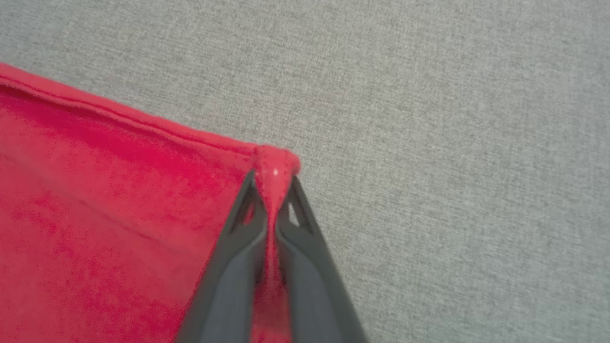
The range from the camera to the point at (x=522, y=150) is eighteen centimetres.
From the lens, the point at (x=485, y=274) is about sixteen centimetres away.
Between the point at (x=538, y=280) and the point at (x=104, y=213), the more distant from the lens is the point at (x=538, y=280).
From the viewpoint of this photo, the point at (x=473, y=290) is fifteen centimetres away.
